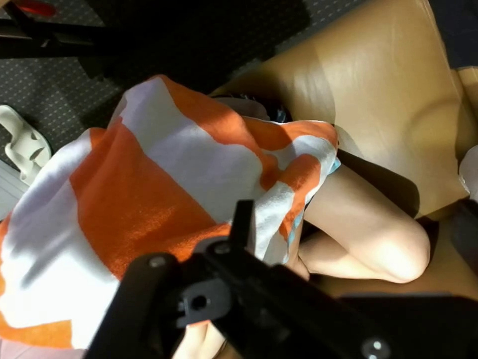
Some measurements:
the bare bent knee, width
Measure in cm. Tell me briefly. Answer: The bare bent knee: about 10.5 centimeters.
